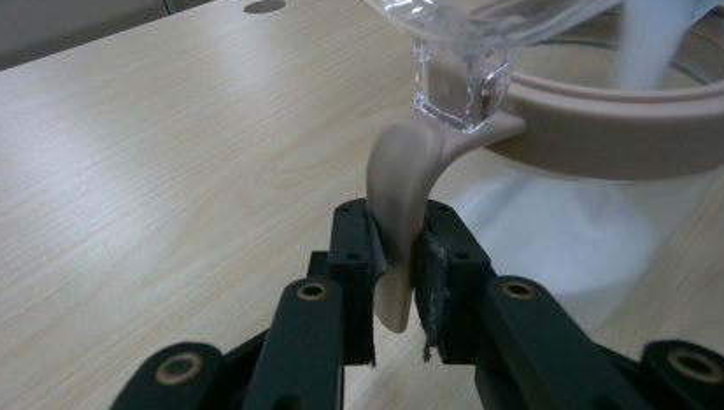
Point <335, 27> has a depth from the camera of 38 cm.
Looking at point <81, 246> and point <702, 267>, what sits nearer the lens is point <702, 267>.
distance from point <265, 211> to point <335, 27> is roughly 26 cm
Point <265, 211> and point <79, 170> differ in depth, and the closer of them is point <265, 211>.
